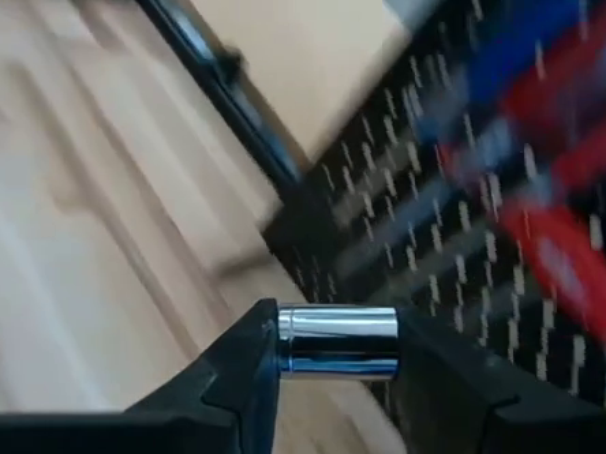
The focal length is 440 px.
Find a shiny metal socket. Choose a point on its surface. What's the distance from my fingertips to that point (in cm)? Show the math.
Where the fingertips would meet: pixel (338, 318), depth: about 10.9 cm
Shiny metal socket: pixel (336, 341), depth: about 9.3 cm
Forward = object depth - fingertip depth = 9.3 - 10.9 = -1.6 cm
Right of the fingertips: about -0.2 cm
Down from the fingertips: about 0.2 cm
Straight-line distance = sqrt(forward^2 + right^2 + down^2) = sqrt((-1.6)^2 + (-0.2)^2 + 0.2^2) = 1.6 cm
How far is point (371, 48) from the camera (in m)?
0.94
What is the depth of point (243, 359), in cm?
7.1
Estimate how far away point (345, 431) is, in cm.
36.7
